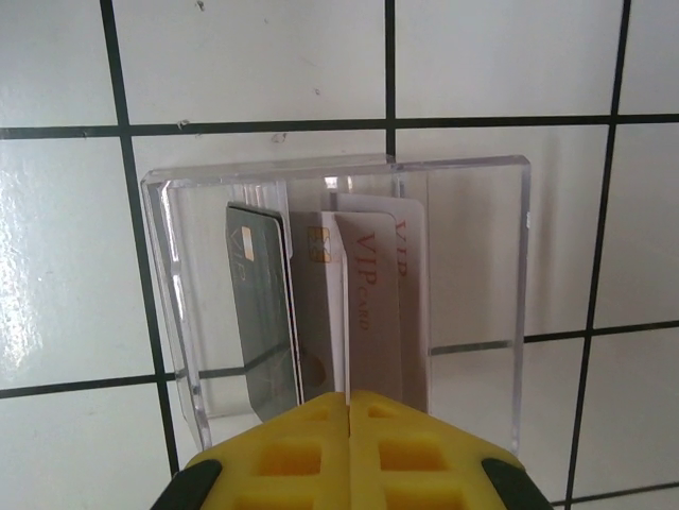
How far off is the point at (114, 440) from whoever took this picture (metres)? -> Depth: 0.179 metres.
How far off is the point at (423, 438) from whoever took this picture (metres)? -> Depth: 0.069 metres.
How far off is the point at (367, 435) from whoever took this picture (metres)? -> Depth: 0.070 metres.
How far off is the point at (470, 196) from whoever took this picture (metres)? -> Depth: 0.178 metres.
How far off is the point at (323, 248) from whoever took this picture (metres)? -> Depth: 0.129 metres.
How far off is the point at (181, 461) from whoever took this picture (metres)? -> Depth: 0.186 metres.
